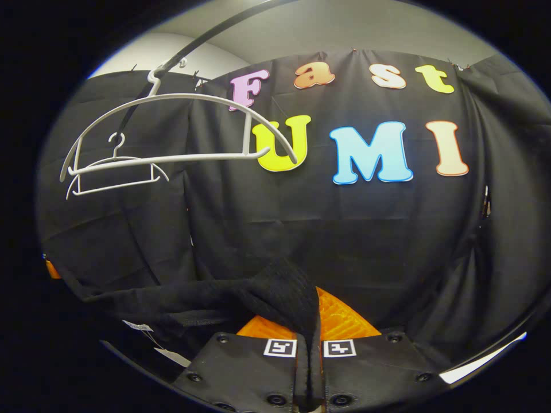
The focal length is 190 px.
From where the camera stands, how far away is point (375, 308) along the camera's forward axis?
2.342ft

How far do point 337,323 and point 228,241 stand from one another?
37.85 inches

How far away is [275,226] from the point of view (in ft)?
2.843

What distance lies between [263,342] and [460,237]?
37.46 inches

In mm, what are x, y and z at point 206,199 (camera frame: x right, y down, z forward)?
(-413, -49, 1040)

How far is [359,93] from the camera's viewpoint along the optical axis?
2.192 ft

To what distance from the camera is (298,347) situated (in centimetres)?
5.8

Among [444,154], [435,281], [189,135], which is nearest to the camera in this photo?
[444,154]

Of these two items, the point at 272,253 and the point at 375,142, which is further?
the point at 272,253

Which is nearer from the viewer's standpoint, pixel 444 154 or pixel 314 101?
pixel 444 154

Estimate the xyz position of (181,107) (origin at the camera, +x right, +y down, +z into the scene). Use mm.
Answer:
(-745, -821, 1051)

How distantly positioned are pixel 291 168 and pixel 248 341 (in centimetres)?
81.6

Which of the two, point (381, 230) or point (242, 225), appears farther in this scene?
point (242, 225)

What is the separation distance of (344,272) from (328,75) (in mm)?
1154

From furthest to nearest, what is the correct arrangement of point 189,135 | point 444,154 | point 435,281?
point 189,135, point 435,281, point 444,154

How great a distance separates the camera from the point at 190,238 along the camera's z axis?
1197 millimetres

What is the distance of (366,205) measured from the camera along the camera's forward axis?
2.292 feet

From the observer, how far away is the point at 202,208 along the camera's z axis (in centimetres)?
106.7

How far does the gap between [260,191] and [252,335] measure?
0.832 metres

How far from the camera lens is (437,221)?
54.6cm

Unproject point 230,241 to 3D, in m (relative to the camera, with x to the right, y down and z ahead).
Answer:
(-0.252, 0.211, 0.975)

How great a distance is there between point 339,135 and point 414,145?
0.343 m

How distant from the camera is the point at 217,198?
1.002 m
